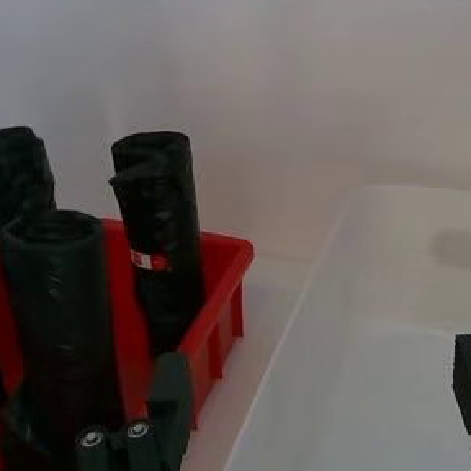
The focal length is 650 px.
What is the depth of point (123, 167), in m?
0.385
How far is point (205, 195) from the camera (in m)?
0.581
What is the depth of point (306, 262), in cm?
58.3
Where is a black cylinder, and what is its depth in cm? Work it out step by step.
Pixel: (152, 182)
Edges: (130, 245), (198, 238)
Size in the image = sqrt((198 - 130)**2 + (245 - 238)**2) = 68 px
Physical size ~ 4.2 cm
Depth = focal length * physical size / size in the image = 650 * 4.2 / 68 = 40.1 cm
